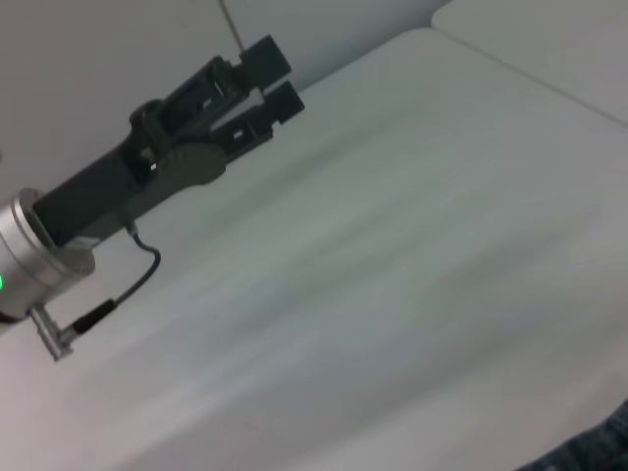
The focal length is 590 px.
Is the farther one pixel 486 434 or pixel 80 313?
pixel 80 313

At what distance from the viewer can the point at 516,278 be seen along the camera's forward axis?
0.397 metres

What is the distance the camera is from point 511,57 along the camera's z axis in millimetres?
568

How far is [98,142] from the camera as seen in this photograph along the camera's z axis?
2.052ft

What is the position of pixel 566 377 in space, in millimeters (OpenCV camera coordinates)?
(139, 80, 340)

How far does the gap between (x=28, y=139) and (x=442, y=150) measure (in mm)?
400

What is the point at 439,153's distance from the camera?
509 millimetres

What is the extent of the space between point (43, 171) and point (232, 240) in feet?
0.780

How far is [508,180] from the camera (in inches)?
18.12

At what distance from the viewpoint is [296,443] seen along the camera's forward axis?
0.368 metres

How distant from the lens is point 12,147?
0.586 meters

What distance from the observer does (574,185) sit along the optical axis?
0.435 m

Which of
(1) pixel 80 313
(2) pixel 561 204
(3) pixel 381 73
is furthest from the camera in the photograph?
(3) pixel 381 73

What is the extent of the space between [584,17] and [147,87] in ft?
1.424

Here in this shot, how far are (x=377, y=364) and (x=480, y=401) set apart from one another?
7.0 cm

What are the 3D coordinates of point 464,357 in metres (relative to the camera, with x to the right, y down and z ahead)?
(0.089, 0.075, 0.370)

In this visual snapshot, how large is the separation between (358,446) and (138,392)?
0.178 m

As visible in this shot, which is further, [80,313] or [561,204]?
[80,313]

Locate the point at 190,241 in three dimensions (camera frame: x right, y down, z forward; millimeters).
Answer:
(-118, 5, 540)

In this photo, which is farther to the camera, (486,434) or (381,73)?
(381,73)

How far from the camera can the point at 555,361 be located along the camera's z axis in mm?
348

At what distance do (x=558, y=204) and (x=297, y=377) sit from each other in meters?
0.222

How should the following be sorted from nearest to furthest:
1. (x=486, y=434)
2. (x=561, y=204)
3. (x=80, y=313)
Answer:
(x=486, y=434), (x=561, y=204), (x=80, y=313)
